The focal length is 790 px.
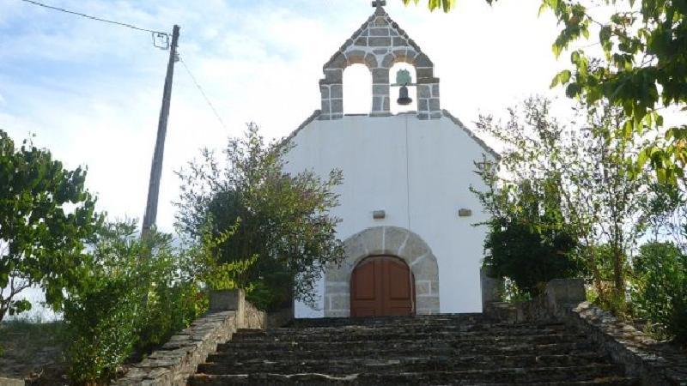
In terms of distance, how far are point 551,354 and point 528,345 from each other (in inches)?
12.9

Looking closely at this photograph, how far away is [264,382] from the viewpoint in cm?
730

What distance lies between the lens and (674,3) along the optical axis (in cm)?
465

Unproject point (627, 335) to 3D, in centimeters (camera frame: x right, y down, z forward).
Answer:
(276, 139, 765)

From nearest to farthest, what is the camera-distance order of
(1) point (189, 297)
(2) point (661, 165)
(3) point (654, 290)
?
1. (2) point (661, 165)
2. (3) point (654, 290)
3. (1) point (189, 297)

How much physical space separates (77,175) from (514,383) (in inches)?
177

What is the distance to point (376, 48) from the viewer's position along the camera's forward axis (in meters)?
15.4

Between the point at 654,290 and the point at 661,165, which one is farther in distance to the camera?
the point at 654,290

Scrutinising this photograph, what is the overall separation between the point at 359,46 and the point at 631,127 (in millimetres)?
10230

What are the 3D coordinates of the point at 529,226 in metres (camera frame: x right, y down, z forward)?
(2.46, 0.44, 10.38)

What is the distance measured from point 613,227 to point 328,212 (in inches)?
241

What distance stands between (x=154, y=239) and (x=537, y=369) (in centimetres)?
450

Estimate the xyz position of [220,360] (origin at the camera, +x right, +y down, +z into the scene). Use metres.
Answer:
(-1.29, 1.76, 8.23)

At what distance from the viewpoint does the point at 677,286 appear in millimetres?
7457

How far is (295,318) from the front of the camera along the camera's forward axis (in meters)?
13.5

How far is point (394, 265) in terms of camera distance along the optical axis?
14.9m

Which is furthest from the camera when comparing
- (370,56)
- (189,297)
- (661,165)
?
(370,56)

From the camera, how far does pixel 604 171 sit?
9.81m

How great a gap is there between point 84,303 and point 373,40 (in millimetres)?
9497

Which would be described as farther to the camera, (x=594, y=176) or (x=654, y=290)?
(x=594, y=176)

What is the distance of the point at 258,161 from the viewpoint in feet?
38.9

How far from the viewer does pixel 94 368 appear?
7.27 m

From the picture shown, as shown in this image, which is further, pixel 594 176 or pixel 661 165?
pixel 594 176
